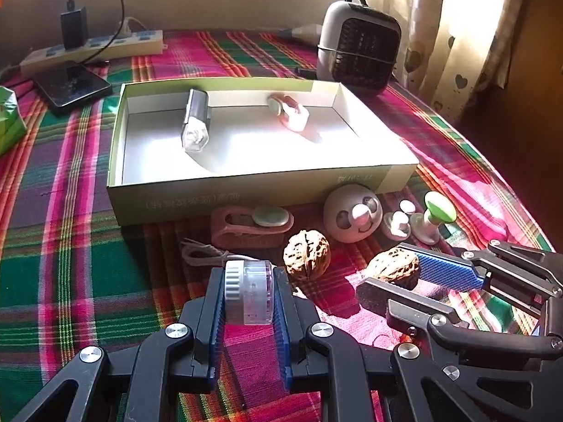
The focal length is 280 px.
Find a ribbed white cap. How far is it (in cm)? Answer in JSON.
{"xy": [234, 291], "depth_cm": 10.0}
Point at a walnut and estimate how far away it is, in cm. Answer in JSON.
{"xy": [394, 269], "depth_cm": 12.7}
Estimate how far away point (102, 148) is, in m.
0.23
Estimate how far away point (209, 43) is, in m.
0.46
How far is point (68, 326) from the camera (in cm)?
12.5
